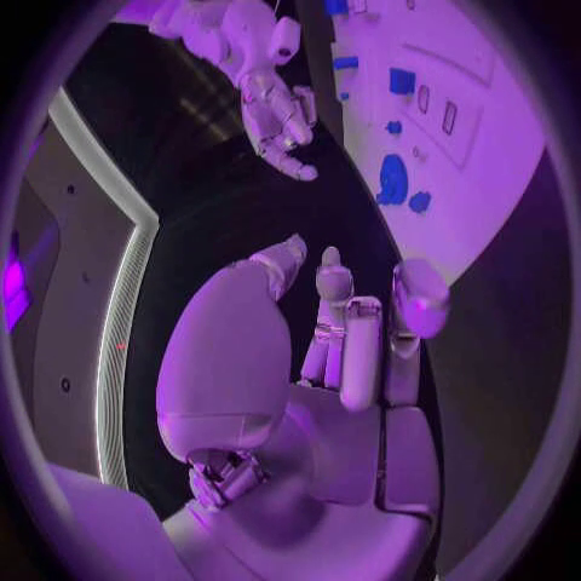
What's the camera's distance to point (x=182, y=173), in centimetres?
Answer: 120.5
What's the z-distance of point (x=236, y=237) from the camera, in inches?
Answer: 35.3
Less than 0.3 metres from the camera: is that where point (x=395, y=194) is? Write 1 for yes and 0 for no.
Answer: 1
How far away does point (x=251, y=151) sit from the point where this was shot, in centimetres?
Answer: 118.3
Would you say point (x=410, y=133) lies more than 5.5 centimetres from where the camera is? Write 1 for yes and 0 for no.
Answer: 1
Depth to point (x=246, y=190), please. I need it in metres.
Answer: 1.027
